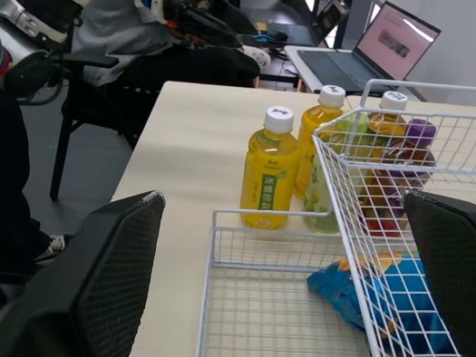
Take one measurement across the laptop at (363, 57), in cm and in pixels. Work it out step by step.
Real size ≈ 33.7 cm
Edge pixels: (321, 82), (425, 22)
Size in pixels = sqrt((425 - 321)^2 + (82 - 22)^2) = 120 px
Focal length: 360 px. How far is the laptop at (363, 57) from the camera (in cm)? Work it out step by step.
Distance from the camera = focal length * real size / size in pixels = 360 * 33.7 / 120 = 101.1 cm
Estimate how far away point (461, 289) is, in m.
0.076
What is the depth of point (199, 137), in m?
0.568
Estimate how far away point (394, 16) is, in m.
1.102
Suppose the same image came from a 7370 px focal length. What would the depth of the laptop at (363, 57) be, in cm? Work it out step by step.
Distance from the camera = focal length * real size / size in pixels = 7370 * 33.7 / 120 = 2069.7 cm
